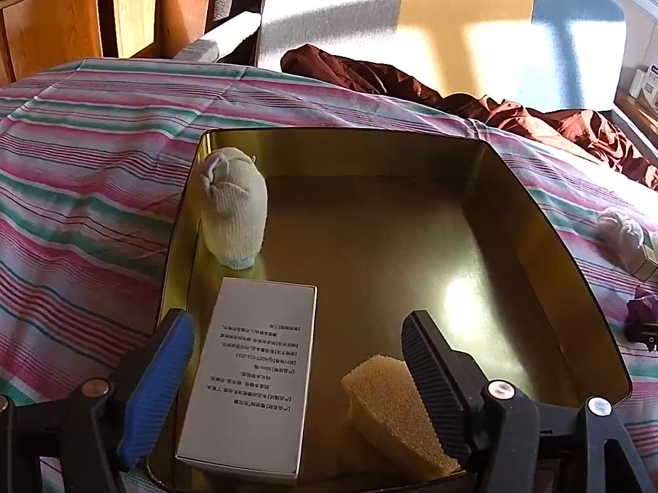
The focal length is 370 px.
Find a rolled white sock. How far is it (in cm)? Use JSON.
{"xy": [236, 211], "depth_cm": 22.9}
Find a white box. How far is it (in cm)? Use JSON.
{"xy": [257, 373], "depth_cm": 15.1}
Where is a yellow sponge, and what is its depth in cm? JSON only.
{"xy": [395, 408], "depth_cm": 13.4}
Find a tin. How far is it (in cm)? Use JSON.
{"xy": [527, 205], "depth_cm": 27.1}
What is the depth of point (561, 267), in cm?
22.7
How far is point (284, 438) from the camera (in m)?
0.129
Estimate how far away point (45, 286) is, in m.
0.228
